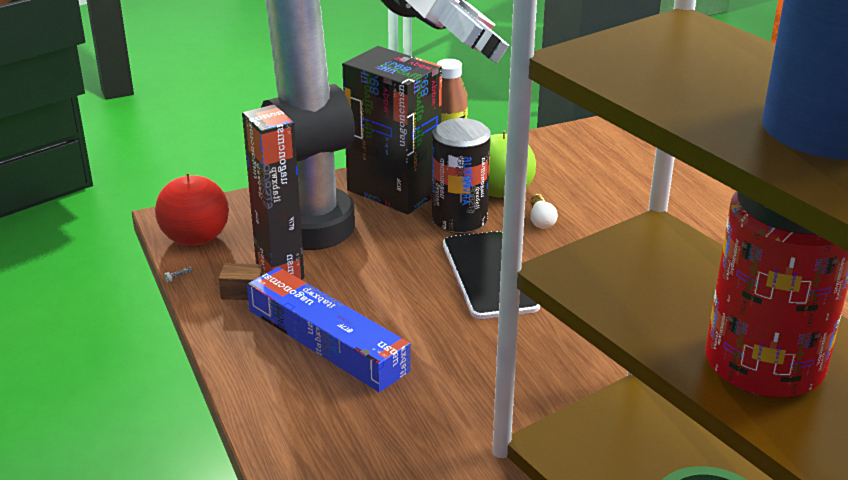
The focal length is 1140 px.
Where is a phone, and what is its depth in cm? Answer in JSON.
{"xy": [481, 273], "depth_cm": 125.8}
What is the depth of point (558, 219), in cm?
136.9
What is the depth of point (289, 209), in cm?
120.7
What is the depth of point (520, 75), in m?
0.824
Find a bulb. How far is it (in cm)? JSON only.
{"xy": [542, 212], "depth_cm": 133.2}
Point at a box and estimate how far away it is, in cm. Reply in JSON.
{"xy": [392, 126], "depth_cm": 132.7}
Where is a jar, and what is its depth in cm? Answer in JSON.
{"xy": [774, 303], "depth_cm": 74.4}
